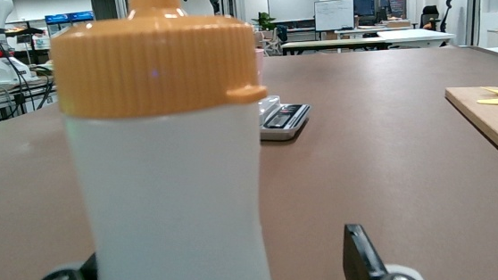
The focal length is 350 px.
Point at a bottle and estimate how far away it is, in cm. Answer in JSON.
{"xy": [160, 90], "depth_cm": 6.7}
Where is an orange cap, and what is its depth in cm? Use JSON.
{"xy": [161, 61], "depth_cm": 6.6}
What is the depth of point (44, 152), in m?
0.500
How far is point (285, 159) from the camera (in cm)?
41.0
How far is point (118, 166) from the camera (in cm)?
7.2
